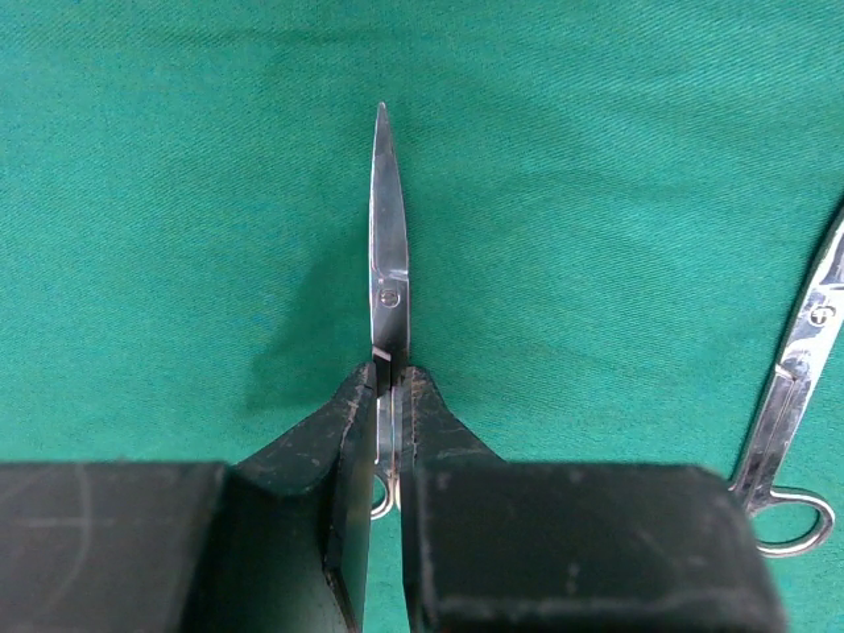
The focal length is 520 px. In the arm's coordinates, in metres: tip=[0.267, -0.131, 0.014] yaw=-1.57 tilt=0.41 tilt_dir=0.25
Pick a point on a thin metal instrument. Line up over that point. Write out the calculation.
Thin metal instrument: at (388, 227)
Going straight down, the gripper lands at: (393, 379)
Error right in the image ≈ 0.000 m
Error up in the image ≈ 0.046 m
Image right, in the arm's axes = (cos(yaw), sin(yaw)) = (cos(-1.57), sin(-1.57)) = (0.001, -1.000)
Image up, in the arm's axes = (-sin(yaw), cos(yaw)) = (1.000, 0.001)
Move = error right * image right + error up * image up = 0.000 * (0.001, -1.000) + 0.046 * (1.000, 0.001) = (0.046, 0.000) m
Target = tip + move = (0.267, -0.131) + (0.046, 0.000) = (0.313, -0.131) m
Distance to move = sqrt(0.046^2 + 0.000^2) = 0.046 m
Lined up before moving (within 0.02 m)? 0.046 >= 0.02, so no
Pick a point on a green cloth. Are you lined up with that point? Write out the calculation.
Green cloth: at (623, 168)
Going straight down, the gripper lands at: (393, 379)
Error right in the image ≈ 0.052 m
Error up in the image ≈ 0.062 m
Image right, in the arm's axes = (cos(yaw), sin(yaw)) = (cos(-1.57), sin(-1.57)) = (0.001, -1.000)
Image up, in the arm's axes = (-sin(yaw), cos(yaw)) = (1.000, 0.001)
Move = error right * image right + error up * image up = 0.052 * (0.001, -1.000) + 0.062 * (1.000, 0.001) = (0.062, -0.052) m
Target = tip + move = (0.267, -0.131) + (0.062, -0.052) = (0.329, -0.183) m
Distance to move = sqrt(0.062^2 + (-0.052)^2) = 0.081 m
Lined up (within 0.02 m)? 0.081 >= 0.02, so no
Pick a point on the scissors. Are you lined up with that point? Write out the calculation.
Scissors: at (807, 343)
Going straight down, the gripper lands at: (393, 379)
Error right in the image ≈ 0.104 m
Error up in the image ≈ 0.021 m
Image right, in the arm's axes = (cos(yaw), sin(yaw)) = (cos(-1.57), sin(-1.57)) = (0.001, -1.000)
Image up, in the arm's axes = (-sin(yaw), cos(yaw)) = (1.000, 0.001)
Move = error right * image right + error up * image up = 0.104 * (0.001, -1.000) + 0.021 * (1.000, 0.001) = (0.021, -0.104) m
Target = tip + move = (0.267, -0.131) + (0.021, -0.104) = (0.288, -0.235) m
Distance to move = sqrt(0.021^2 + (-0.104)^2) = 0.106 m
Lined up (within 0.02 m)? 0.106 >= 0.02, so no
